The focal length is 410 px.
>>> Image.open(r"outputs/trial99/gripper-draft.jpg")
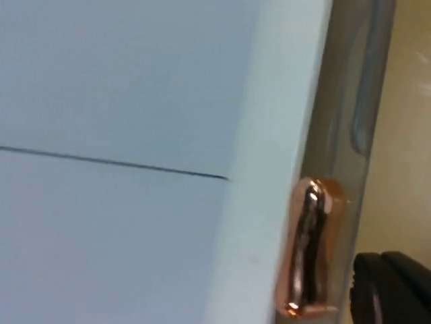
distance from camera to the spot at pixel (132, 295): 42.0 centimeters
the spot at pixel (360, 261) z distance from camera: 13.8 centimeters
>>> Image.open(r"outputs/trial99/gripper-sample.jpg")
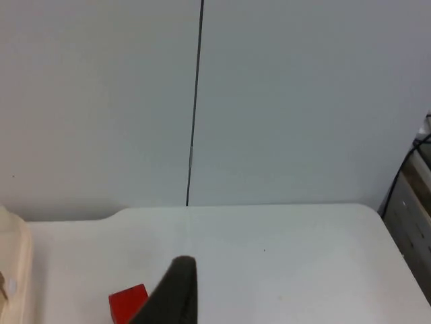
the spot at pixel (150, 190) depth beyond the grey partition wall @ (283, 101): 9.8 centimeters
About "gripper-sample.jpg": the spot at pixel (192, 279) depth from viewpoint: 9.9 centimeters
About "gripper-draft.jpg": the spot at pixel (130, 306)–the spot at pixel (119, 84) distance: 22.0 centimeters
